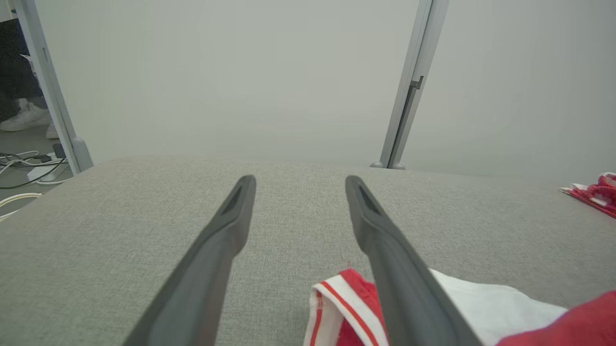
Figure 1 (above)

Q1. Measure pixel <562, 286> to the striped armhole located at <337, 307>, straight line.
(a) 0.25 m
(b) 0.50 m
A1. a

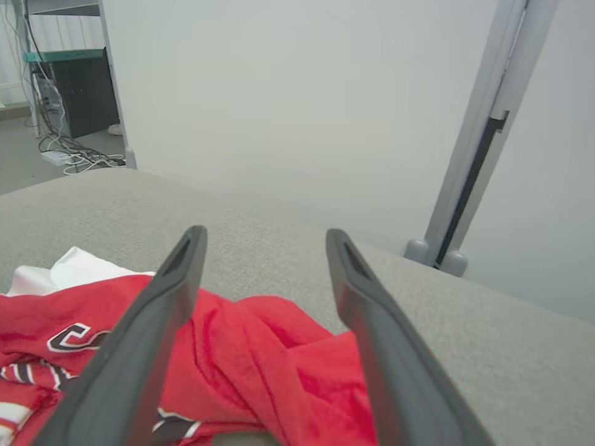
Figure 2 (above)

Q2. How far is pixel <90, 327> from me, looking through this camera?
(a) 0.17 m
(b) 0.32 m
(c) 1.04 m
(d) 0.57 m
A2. a

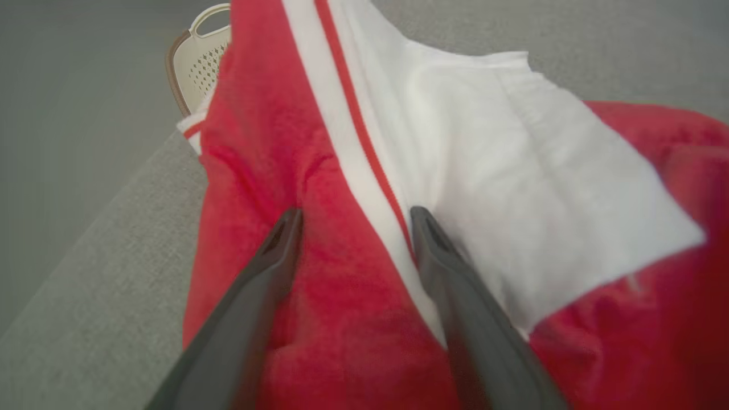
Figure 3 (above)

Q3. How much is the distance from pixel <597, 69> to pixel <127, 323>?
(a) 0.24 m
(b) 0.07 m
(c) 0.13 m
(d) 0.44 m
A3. a

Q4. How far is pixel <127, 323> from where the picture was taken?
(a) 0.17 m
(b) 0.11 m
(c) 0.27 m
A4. b

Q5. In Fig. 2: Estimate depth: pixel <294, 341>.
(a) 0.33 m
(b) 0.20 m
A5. b

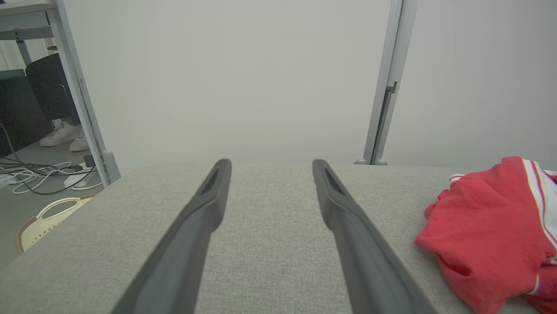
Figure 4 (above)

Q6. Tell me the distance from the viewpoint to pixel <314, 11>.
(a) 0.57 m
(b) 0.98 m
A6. a

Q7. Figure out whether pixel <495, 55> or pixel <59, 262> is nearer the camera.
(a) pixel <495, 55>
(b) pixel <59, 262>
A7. b

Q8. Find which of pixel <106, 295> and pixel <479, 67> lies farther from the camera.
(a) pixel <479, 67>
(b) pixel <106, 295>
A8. a

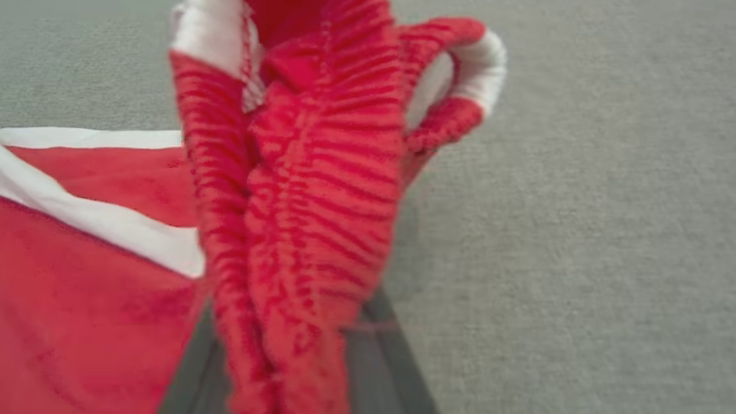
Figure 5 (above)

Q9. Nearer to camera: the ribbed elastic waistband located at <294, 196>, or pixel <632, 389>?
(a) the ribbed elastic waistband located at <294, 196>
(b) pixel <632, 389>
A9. a

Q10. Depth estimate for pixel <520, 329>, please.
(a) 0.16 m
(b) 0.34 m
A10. a

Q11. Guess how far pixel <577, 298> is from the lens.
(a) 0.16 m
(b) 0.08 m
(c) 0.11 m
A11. a

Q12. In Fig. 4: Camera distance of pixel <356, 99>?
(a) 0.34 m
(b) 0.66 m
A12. b

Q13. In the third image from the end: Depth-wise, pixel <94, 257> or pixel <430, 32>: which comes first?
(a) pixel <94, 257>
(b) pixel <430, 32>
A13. a

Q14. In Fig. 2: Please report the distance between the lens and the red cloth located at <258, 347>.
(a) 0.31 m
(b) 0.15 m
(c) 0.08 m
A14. b

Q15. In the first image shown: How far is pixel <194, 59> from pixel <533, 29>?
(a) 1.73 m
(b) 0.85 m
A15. b

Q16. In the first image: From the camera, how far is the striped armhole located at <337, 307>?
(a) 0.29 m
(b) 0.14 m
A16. b

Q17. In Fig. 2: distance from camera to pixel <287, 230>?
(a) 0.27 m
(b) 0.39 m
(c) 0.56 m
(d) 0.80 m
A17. b

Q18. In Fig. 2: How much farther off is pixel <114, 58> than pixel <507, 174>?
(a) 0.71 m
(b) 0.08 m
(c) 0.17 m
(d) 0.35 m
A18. d

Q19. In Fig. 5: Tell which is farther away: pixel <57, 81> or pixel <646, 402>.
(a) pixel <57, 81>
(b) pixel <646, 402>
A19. a

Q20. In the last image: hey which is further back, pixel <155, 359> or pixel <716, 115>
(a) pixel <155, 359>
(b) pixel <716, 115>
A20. b

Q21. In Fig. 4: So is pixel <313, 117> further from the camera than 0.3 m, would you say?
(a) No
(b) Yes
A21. b

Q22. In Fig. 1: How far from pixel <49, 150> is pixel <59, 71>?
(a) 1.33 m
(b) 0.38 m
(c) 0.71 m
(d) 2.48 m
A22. c

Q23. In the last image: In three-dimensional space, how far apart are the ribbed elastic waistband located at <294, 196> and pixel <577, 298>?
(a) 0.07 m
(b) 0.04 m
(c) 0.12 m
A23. c

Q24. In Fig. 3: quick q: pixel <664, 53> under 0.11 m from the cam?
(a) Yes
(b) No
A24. b

